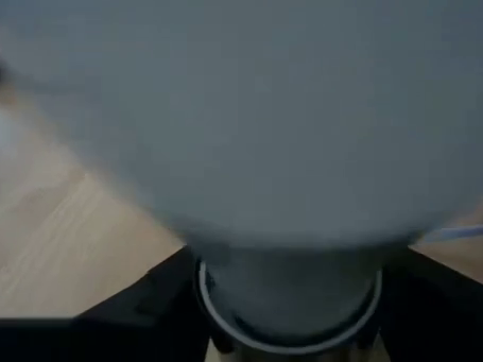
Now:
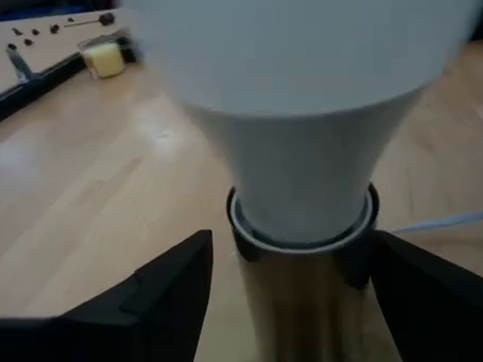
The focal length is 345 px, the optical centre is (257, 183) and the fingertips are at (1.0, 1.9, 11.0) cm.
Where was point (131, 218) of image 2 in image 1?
[71, 236]
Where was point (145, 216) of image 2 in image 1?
[87, 235]
